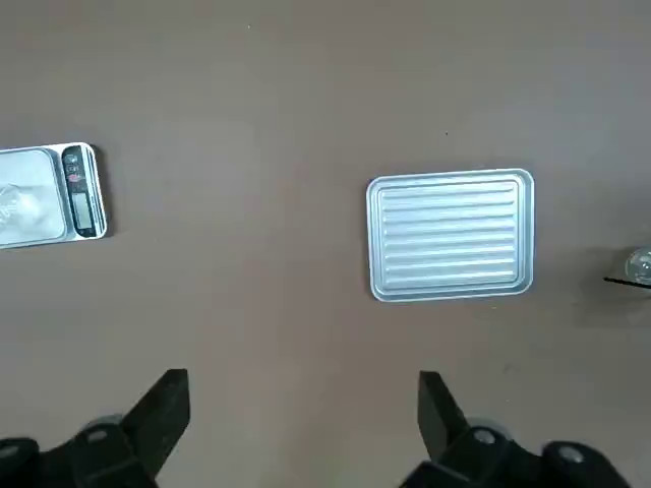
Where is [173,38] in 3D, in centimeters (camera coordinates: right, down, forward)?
(-23.0, -31.7, 58.6)

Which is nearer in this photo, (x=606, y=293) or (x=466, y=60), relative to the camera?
(x=466, y=60)

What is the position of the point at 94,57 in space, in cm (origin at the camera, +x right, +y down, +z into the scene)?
(-35.2, -29.1, 59.1)

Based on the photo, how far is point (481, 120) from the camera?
1.964 feet

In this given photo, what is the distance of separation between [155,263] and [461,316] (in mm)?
505

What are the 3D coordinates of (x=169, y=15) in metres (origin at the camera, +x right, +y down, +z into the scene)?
(-0.235, -0.348, 0.581)

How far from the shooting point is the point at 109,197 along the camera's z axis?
2.041 feet

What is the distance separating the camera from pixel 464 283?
632mm

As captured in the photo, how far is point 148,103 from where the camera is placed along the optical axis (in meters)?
0.600

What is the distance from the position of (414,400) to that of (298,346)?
0.218 m

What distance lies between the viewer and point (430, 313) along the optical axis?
2.113 feet

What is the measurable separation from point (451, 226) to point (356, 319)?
0.213m

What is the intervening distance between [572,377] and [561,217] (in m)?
0.273

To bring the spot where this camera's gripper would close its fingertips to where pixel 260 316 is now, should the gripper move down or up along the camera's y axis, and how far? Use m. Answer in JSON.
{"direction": "down", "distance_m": 0.059}

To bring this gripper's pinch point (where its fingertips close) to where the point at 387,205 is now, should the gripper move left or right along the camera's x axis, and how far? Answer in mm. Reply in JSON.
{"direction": "right", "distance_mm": 101}

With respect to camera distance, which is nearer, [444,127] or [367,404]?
[444,127]

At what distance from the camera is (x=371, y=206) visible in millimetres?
606

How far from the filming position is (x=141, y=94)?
0.598m

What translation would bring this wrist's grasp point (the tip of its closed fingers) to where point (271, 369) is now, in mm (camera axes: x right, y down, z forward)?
(-86, 151, 505)

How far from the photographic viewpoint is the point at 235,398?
0.669 metres

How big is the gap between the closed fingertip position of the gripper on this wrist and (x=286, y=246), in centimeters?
48.1

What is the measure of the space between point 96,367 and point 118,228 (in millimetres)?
244

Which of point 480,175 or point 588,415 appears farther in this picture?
point 588,415

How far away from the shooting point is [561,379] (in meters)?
0.658

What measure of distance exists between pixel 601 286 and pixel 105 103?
83.7cm
